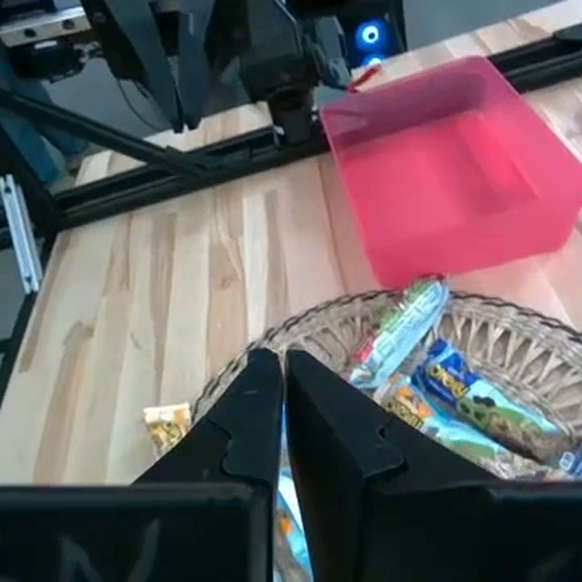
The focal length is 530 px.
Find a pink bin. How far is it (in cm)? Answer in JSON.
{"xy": [464, 180], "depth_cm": 54.6}
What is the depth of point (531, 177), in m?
0.51
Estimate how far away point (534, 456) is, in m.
0.33
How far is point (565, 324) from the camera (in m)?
0.40
